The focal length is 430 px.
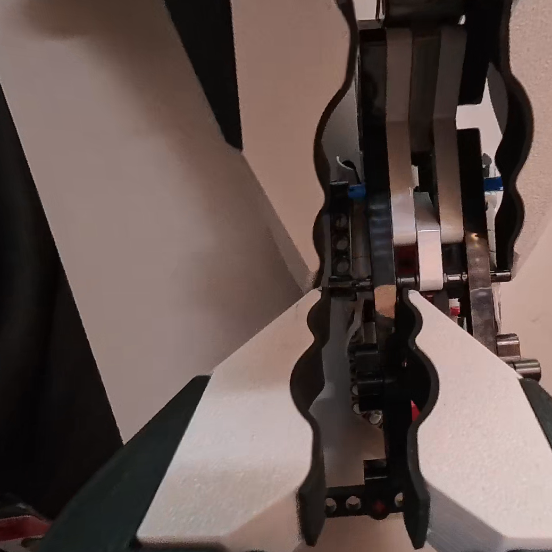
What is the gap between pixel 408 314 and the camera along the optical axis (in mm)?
115

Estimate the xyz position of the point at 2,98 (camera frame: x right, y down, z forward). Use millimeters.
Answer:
(-128, -83, 258)

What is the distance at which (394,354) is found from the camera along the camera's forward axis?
134 mm

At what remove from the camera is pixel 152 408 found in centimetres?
21.3

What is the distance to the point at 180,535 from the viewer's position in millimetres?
63

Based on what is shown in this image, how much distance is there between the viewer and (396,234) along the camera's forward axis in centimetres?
14.2

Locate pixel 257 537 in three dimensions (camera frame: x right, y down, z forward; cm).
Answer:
(-0.3, 4.1, 6.4)

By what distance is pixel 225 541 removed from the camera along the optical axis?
0.061 m

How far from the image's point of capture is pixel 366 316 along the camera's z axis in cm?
15.2

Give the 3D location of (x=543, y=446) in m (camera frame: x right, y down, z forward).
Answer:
(0.048, 0.031, 0.065)

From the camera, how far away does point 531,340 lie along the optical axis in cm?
19.5

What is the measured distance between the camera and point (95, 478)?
75 millimetres
